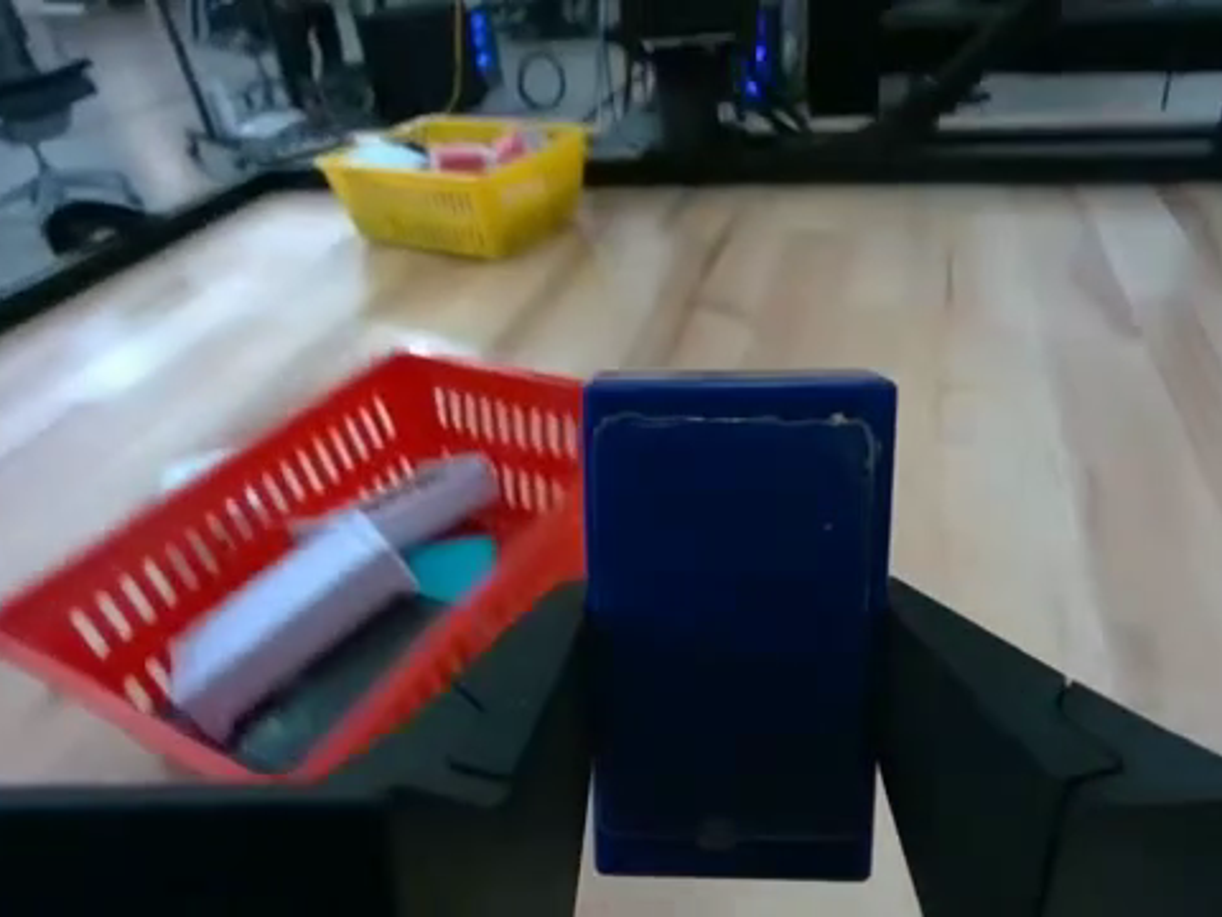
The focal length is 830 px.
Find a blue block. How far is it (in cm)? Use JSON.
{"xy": [737, 459], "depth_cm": 8.8}
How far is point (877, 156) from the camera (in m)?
0.555
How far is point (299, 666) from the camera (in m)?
0.208
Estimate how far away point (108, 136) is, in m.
4.257
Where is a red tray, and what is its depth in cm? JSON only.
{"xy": [90, 622], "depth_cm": 21.5}
